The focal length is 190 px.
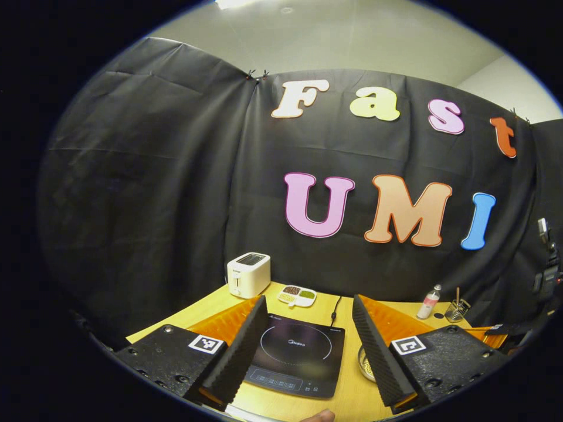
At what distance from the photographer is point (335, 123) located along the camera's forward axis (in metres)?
0.72

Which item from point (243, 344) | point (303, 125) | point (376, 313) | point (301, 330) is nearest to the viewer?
point (243, 344)

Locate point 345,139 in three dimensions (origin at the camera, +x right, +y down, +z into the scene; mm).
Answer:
(258, -350, 707)

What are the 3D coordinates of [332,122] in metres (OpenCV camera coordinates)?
(0.209, -0.449, 0.727)

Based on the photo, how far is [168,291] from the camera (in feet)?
2.12

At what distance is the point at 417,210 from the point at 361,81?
769 mm

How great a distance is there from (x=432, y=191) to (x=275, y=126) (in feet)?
2.55

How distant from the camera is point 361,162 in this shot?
2.242 feet

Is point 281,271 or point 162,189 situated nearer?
point 162,189

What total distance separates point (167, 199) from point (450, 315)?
1.28 meters

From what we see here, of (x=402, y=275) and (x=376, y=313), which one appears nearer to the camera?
(x=376, y=313)

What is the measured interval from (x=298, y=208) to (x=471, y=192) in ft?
2.58

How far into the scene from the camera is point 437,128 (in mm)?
531

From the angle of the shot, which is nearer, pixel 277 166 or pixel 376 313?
pixel 376 313

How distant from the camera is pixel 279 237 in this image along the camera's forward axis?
82.1cm

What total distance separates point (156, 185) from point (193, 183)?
18.0 cm

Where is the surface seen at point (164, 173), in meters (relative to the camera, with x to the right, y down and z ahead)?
(-0.471, -0.166, 0.628)

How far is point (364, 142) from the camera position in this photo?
67.6 cm

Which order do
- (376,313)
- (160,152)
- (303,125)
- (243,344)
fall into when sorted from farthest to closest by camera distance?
(303,125), (160,152), (376,313), (243,344)

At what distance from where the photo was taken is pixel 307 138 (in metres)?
0.77

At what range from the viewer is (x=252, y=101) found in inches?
35.06

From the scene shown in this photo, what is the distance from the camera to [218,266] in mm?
881

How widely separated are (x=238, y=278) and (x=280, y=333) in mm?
275
